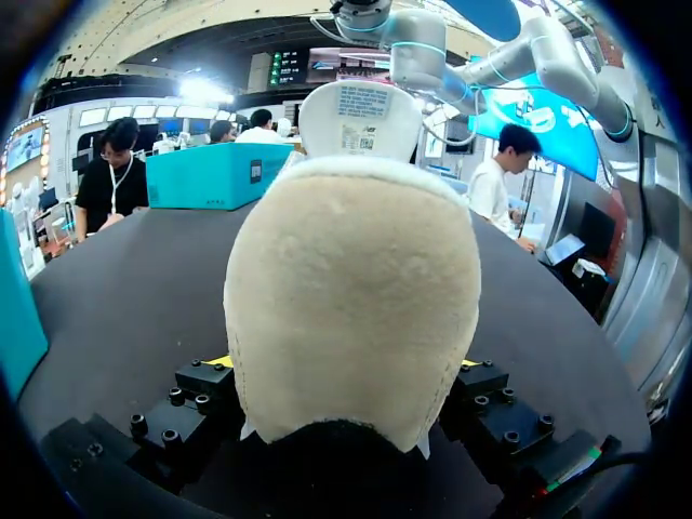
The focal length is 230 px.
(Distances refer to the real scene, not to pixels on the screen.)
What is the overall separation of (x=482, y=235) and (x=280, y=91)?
233.03 inches

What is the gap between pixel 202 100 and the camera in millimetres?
3865

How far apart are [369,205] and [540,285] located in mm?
368

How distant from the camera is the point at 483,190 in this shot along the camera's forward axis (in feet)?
3.031

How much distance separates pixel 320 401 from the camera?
53 mm

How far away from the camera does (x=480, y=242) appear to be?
1.278ft

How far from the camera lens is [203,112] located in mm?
4072

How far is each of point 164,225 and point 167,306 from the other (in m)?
0.270

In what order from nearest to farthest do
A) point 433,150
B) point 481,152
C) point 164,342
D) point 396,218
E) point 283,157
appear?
point 396,218, point 164,342, point 283,157, point 481,152, point 433,150

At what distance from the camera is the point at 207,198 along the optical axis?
40.7 cm

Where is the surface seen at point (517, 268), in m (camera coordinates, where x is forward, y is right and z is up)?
(0.302, 0.290, -0.007)

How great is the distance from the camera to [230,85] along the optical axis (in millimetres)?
4043

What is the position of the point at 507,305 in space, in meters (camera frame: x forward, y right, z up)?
(0.208, 0.186, -0.046)

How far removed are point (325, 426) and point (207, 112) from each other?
6.658 m

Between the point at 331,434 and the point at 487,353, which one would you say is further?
the point at 487,353

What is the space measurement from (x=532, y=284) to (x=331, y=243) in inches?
14.01

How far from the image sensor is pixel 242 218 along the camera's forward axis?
14.75 inches

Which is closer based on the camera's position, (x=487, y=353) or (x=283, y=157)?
(x=487, y=353)

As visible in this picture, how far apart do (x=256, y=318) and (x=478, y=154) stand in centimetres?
540.0

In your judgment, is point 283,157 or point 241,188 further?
point 283,157

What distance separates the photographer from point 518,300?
220mm

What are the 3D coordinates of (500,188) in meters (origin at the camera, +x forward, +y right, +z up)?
(0.913, 0.789, 0.383)

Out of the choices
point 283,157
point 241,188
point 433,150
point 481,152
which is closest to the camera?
point 241,188
